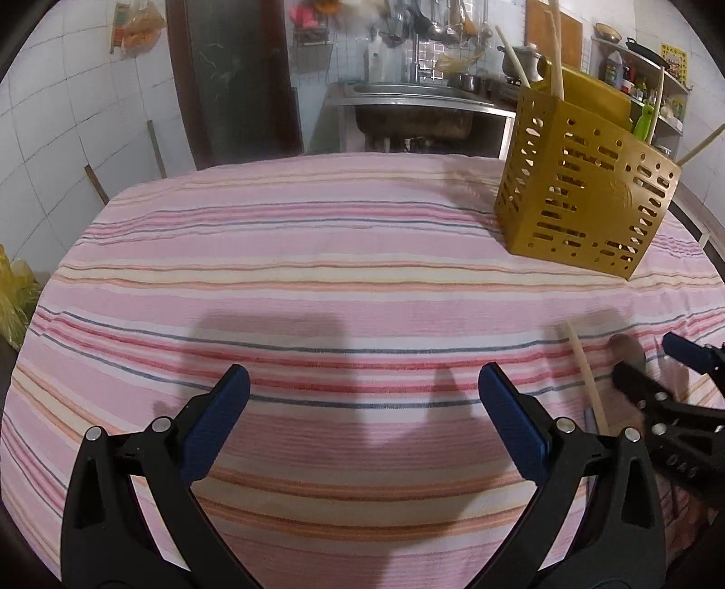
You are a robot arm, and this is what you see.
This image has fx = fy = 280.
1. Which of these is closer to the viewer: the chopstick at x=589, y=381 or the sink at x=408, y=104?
The chopstick
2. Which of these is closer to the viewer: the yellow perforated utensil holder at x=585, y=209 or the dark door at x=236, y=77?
The yellow perforated utensil holder
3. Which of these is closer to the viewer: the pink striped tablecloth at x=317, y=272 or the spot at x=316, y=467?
The spot at x=316, y=467
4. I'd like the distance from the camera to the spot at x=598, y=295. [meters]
Roughly 0.166m
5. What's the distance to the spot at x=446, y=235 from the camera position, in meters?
Roughly 0.212m
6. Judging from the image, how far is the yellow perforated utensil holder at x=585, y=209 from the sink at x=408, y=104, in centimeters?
Roughly 77.0cm
